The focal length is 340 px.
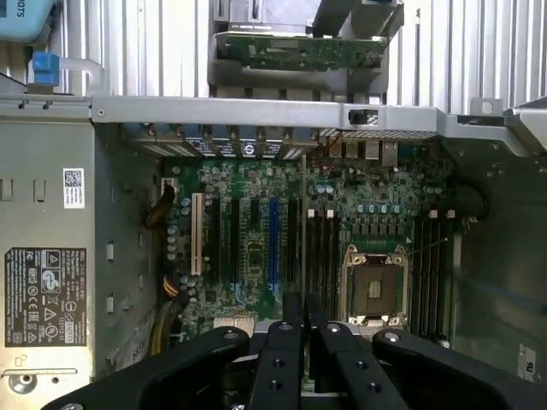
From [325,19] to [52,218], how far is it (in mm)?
314

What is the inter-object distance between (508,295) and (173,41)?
17.05 inches

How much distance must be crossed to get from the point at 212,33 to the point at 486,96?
0.334 meters

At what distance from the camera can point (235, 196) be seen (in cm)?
36.7

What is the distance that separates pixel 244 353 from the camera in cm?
10.1

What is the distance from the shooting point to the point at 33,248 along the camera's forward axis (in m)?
0.213

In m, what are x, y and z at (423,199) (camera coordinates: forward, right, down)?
(0.379, 0.170, -0.011)

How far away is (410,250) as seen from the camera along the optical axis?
37.9 cm

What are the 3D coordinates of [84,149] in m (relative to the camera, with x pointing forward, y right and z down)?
(0.213, -0.121, -0.038)

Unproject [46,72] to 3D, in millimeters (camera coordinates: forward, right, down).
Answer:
(214, -145, -88)

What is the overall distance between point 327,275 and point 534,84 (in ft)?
1.132

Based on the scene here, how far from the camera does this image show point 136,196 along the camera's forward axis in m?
0.294

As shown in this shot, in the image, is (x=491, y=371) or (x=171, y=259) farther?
(x=171, y=259)

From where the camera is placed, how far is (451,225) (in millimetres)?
379

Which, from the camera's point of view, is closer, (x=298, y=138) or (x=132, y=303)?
(x=298, y=138)

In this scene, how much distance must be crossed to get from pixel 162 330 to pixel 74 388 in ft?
0.250

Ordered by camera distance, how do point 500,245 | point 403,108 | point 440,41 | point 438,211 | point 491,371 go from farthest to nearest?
point 440,41, point 438,211, point 500,245, point 403,108, point 491,371

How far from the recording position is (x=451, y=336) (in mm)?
385

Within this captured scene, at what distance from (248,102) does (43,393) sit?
231 millimetres

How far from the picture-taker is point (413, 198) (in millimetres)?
378

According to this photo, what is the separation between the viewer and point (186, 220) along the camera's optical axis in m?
0.360

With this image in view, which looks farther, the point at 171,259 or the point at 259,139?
the point at 171,259

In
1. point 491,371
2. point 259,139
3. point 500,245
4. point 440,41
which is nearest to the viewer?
point 491,371
